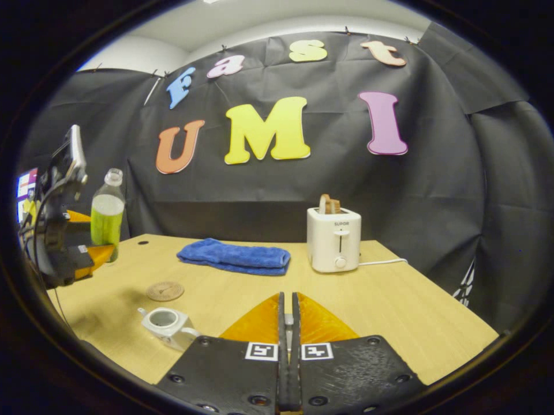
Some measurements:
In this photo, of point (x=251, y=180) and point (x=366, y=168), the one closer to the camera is point (x=366, y=168).
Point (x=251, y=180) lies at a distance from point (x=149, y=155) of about 68 centimeters.
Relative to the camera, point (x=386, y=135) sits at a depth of 51 centimeters.
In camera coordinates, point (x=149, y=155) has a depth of 83 centimeters.
